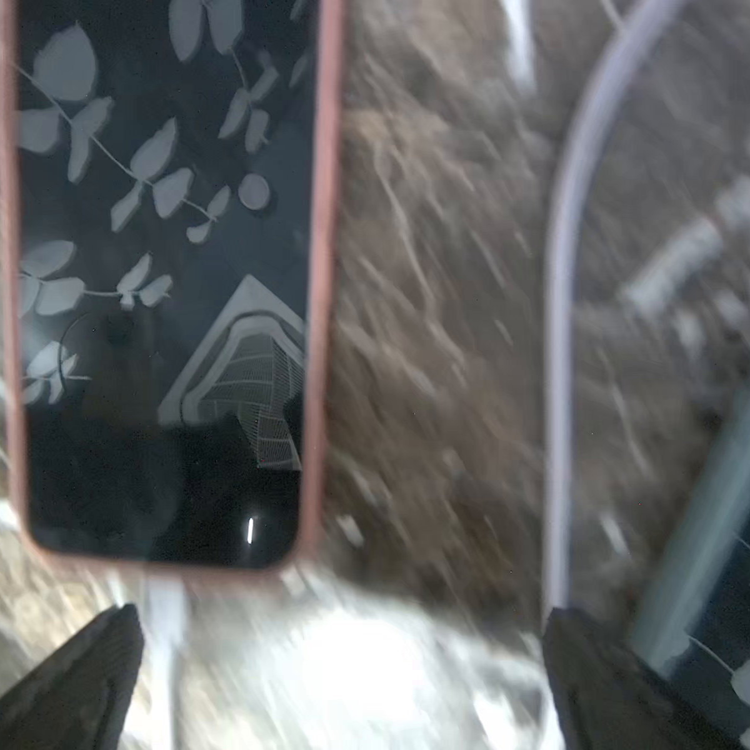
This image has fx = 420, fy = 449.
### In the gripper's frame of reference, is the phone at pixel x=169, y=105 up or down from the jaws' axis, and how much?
up 9.8 centimetres

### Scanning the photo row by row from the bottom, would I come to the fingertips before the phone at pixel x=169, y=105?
yep

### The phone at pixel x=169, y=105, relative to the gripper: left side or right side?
left

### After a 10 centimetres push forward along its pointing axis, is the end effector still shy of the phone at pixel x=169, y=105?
nope

